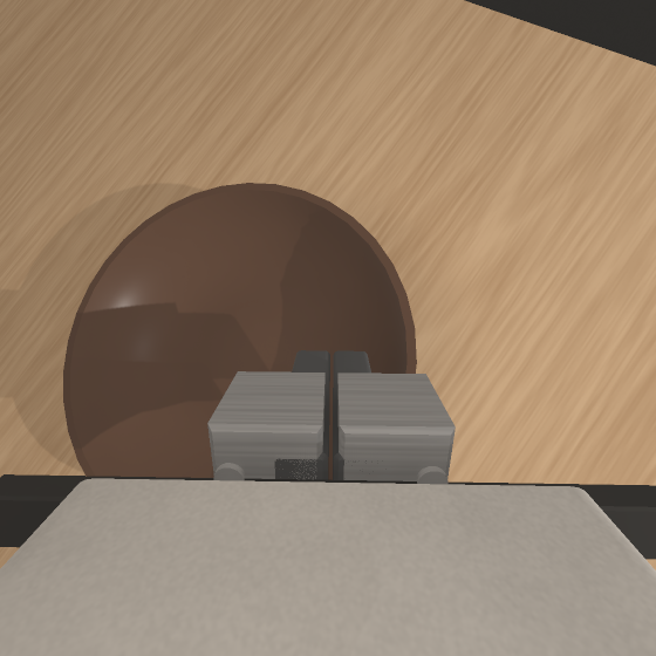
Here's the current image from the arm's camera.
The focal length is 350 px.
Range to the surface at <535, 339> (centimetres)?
13.6 cm

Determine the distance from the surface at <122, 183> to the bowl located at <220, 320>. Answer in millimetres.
103 mm

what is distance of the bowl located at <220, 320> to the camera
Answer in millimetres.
158 mm

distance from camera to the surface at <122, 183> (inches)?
7.5 in

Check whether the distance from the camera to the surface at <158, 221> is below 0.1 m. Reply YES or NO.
NO

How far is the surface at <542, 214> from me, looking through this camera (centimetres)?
14.6 cm

